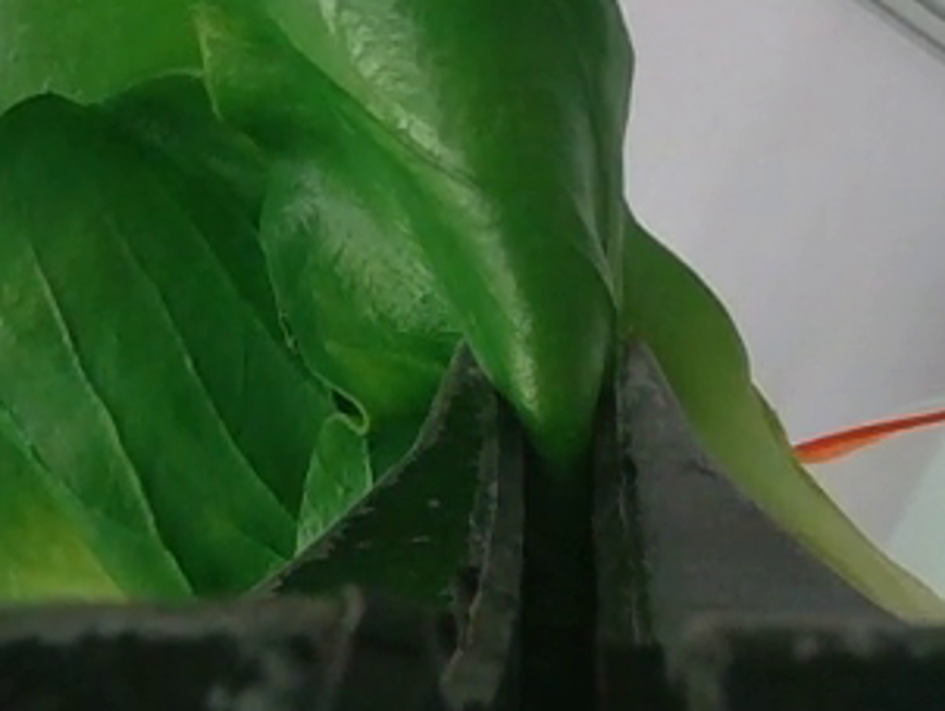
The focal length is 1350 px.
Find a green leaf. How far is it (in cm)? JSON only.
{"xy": [411, 32], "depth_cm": 11.0}
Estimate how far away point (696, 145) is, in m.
0.897
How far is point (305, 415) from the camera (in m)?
0.131
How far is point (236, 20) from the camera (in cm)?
12.1
